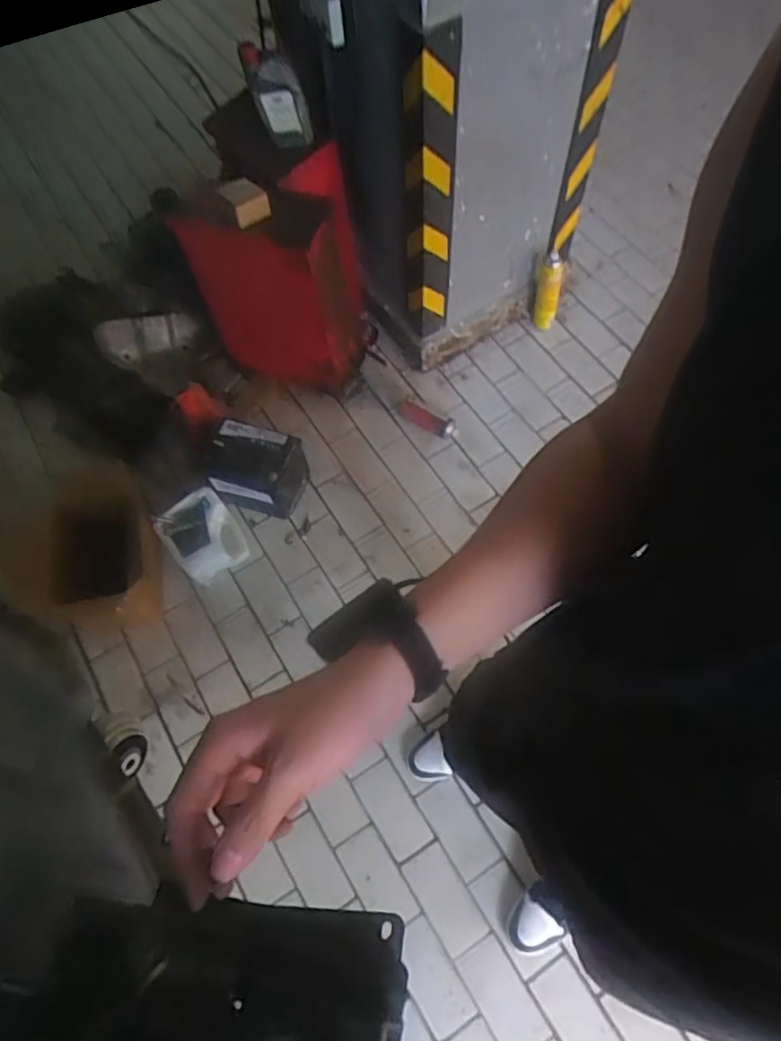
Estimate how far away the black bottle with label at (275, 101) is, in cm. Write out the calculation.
Opposite edges: (253, 42), (295, 148)
Physical size ≈ 25.3 cm
Size in the image = sqrt((295 - 253)^2 + (148 - 42)^2) = 114 px
Focal length ≈ 640 px
Distance from the camera = focal length * physical size / size in the image = 640 * 25.3 / 114 = 142.0 cm
